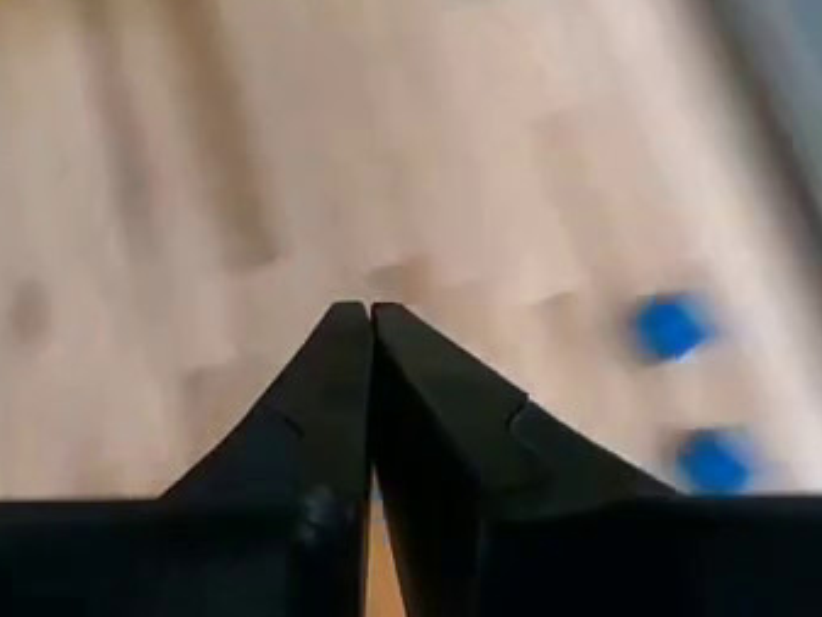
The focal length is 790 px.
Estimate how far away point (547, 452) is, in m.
0.065
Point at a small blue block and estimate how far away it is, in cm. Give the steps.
Pixel: (671, 328)
Opposite edges: (639, 340), (698, 311)
Span in pixels = √((698 - 639)² + (340 - 311)²) = 66 px
Physical span ≈ 3.8 cm
Depth = focal length · physical span / span in pixels = 790 · 3.8 / 66 = 45.5 cm
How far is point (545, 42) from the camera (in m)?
0.525
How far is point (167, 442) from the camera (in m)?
0.439
